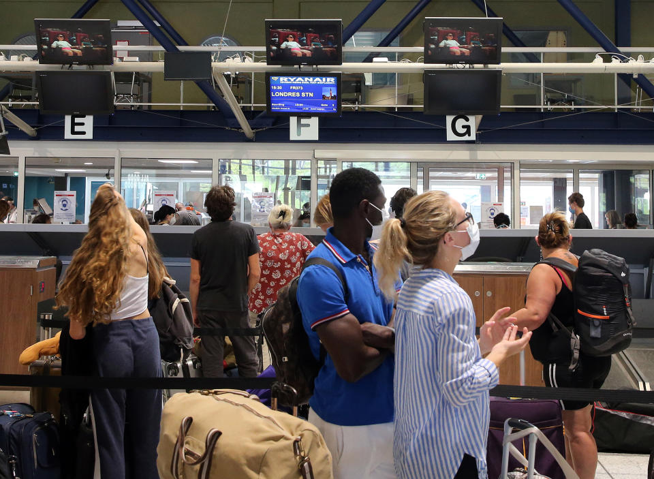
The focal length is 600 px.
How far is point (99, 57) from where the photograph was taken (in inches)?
342

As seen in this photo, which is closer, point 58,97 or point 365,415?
point 365,415

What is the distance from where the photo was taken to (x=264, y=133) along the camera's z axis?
12750 mm

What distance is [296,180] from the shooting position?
1270 centimetres

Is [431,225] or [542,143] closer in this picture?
[431,225]

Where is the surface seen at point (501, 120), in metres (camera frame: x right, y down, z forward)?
(3.65, -2.49, 12.55)

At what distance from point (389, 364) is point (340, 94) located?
739 cm

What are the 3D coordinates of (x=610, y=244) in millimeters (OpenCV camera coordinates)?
(3251, 55, 6871)

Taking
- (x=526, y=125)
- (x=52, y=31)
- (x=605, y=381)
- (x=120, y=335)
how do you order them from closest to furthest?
(x=120, y=335)
(x=605, y=381)
(x=52, y=31)
(x=526, y=125)

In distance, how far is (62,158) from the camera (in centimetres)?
1291

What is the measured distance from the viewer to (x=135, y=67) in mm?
9117

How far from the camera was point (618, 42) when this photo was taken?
14.4m

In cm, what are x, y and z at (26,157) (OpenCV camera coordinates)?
(-649, -176, 1291)

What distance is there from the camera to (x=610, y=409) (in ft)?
13.0

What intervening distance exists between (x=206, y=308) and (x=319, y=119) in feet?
30.0

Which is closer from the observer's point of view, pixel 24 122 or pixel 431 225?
pixel 431 225

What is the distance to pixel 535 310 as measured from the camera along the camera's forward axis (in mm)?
2871

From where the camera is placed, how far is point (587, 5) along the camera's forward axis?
14.7 m

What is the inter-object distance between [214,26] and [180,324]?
1337 centimetres

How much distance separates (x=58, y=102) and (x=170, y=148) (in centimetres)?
410

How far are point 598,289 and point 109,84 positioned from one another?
7839mm

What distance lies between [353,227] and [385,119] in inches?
443

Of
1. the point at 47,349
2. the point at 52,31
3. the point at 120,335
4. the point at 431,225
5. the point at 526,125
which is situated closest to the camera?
the point at 431,225
